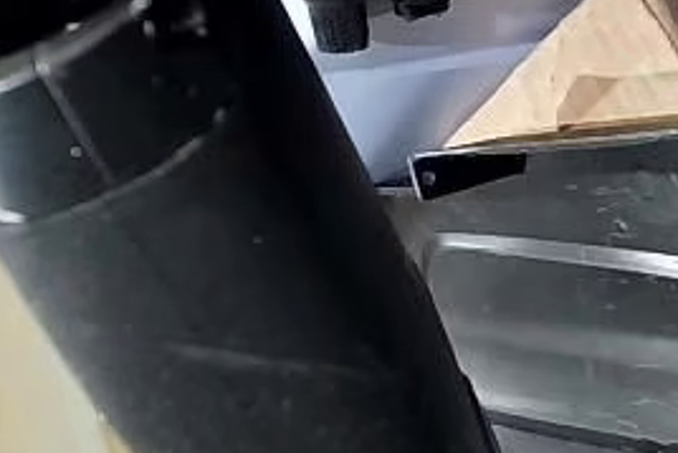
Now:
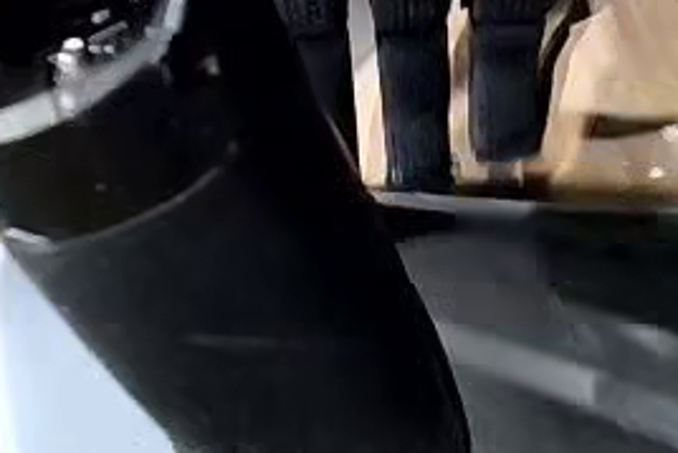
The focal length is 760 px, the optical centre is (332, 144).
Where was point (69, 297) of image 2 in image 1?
on the gripper
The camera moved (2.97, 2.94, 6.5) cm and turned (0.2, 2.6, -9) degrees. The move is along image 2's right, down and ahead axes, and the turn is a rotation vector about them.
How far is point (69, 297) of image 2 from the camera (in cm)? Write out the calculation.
In image 1: it moves with the camera, so can't triangulate
Estimated depth ~ 6.4 cm
